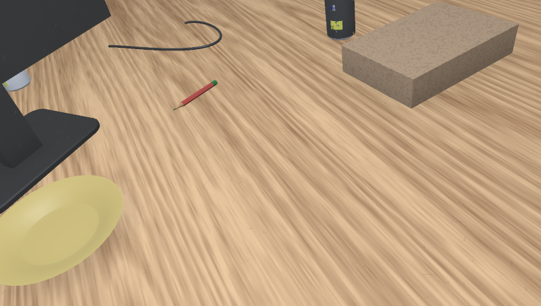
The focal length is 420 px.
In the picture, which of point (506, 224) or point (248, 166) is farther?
point (248, 166)

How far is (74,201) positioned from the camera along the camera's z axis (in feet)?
1.77

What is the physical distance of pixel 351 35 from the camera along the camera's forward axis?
2.533 feet

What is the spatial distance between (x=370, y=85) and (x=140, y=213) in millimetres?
382

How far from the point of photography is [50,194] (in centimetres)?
54.5

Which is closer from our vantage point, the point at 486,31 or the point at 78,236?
the point at 78,236

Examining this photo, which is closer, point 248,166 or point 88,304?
point 88,304

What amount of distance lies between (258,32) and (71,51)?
1.434 feet

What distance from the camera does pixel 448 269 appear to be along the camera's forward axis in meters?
0.39

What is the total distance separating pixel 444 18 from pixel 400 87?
0.18 meters

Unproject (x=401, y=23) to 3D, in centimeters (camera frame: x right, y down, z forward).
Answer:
(21.3, -21.0, 67.9)

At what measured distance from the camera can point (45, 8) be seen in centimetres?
64.1

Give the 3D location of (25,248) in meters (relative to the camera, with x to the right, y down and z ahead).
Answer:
(-0.290, 0.113, 0.492)

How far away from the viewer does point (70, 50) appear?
956 mm

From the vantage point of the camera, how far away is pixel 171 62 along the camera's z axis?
822 millimetres

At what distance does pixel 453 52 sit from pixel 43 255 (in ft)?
1.93

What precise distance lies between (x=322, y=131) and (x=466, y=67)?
23.1 cm

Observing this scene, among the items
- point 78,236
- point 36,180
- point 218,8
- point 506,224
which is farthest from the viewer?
point 218,8

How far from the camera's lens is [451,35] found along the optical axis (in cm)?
62.4

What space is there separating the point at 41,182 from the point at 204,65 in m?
0.35

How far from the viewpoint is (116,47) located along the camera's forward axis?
36.27 inches

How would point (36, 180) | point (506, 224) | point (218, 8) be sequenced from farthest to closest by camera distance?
point (218, 8)
point (36, 180)
point (506, 224)

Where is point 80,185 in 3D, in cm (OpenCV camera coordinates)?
(-25.0, 4.2, 54.8)
